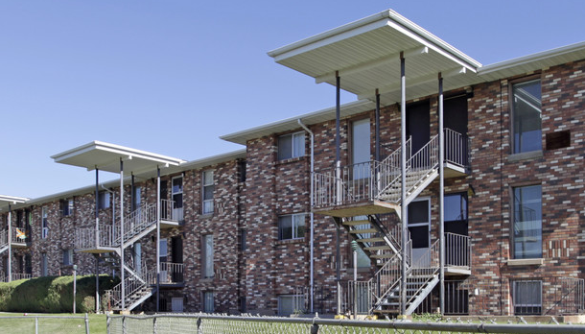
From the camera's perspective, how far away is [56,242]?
37941mm

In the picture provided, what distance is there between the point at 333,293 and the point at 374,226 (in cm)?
395

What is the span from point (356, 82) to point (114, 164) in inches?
562

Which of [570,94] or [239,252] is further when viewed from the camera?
[239,252]

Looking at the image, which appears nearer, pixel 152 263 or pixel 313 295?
pixel 313 295

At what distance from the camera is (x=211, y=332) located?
7.52 meters

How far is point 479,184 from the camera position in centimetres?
1787

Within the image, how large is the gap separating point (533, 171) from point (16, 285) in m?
26.6

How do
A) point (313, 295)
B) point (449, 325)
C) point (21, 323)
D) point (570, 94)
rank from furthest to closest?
point (21, 323)
point (313, 295)
point (570, 94)
point (449, 325)

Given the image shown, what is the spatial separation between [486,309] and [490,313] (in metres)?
0.18

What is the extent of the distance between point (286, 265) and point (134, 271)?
10013mm

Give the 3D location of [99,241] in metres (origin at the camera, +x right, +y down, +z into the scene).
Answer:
(-8.29, 3.21, 30.14)

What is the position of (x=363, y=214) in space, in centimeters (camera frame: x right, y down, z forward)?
(185, 123, 1801)

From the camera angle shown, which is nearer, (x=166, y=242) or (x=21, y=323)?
(x=21, y=323)

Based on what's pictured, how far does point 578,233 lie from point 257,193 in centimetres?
1178

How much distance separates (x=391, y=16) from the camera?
15.0 metres

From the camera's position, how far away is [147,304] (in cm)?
2978

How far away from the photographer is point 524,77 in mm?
17408

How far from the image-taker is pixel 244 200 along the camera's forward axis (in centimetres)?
2604

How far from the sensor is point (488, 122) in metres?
18.0

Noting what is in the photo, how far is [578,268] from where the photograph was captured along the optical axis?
15.7m

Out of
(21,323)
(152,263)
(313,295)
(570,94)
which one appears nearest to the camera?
(570,94)

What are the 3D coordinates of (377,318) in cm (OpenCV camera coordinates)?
(214, 381, 1749)
